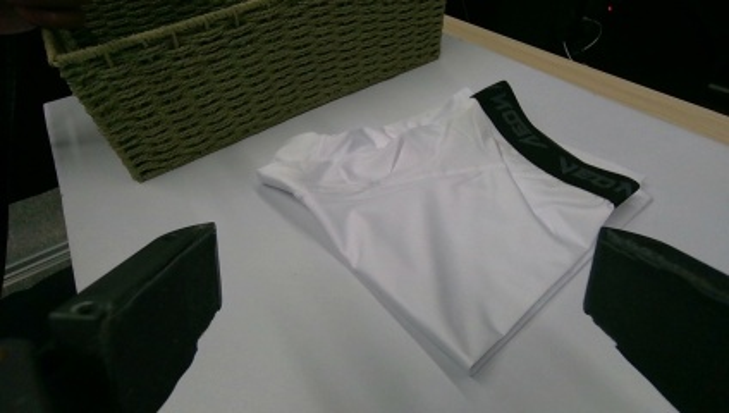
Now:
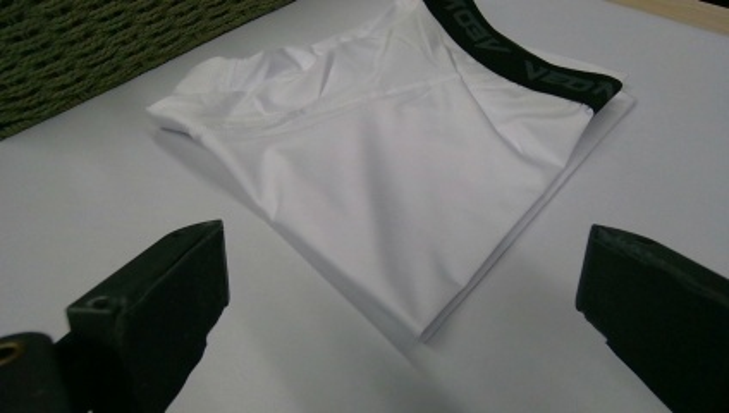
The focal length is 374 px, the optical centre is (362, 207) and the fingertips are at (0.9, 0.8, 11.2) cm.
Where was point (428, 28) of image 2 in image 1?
[481, 123]
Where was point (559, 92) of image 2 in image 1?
[587, 186]
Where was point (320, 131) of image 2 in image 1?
[392, 200]
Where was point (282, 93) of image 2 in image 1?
[362, 166]
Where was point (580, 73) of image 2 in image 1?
[605, 172]
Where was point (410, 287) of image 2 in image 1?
[461, 331]
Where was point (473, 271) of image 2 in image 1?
[512, 323]
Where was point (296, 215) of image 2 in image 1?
[373, 266]
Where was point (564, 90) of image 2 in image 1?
[591, 185]
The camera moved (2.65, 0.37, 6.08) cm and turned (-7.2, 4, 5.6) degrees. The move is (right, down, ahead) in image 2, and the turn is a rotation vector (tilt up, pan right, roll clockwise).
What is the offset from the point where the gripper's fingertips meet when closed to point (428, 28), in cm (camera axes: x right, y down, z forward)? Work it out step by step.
Same point in image 1: (481, 123)
Lens distortion: small
Without the rotation = (481, 123) rotated by (7.2, -4, -5.6) degrees = (446, 64)
Parallax in y = 64 − 28 = 36 px
Pixels from centre = 64 − 207 = -143 px
Depth = (focal length × move down − pixels from centre × move ahead) / parallax = (374 × 0.37 − (-143) × 6.08) / 36 = (138.38 − (-869.44)) / 36 = 1007.82 / 36 = 28.0 cm
Right of the camera ≈ 5.0 cm
Down from the camera ≈ -13.6 cm
From the fingertips = (right, down, depth) − fingertips = (5.0, -13.6, 28.0) − (0.9, 0.8, 11.2) = (4.1, -14.4, 16.8) cm
Between the fingers? no
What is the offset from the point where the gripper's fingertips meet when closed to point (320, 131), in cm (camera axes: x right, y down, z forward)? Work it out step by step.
Same point in image 1: (392, 200)
Lens distortion: small
Without the rotation = (392, 200) rotated by (7.2, -4, -5.6) degrees = (363, 151)
Parallax in x = 363 − 320 = 43 px
Pixels from centre = 363 − 362 = 1 px
Depth = (focal length × move right − pixels from centre × move ahead) / parallax = (374 × 2.65 − 1 × 6.08) / 43 = (991.1 − 6.08) / 43 = 985.02 / 43 = 22.9 cm
Right of the camera = (x − centre x) × depth / focal length = (320 − 362) × 22.9 / 374 = -2.6 cm
Down from the camera = (y − centre y) × depth / focal length = (131 − 207) × 22.9 / 374 = -4.7 cm
From the fingertips = (right, down, depth) − fingertips = (-2.6, -4.7, 22.9) − (0.9, 0.8, 11.2) = (-3.5, -5.5, 11.7) cm
Between the fingers? no
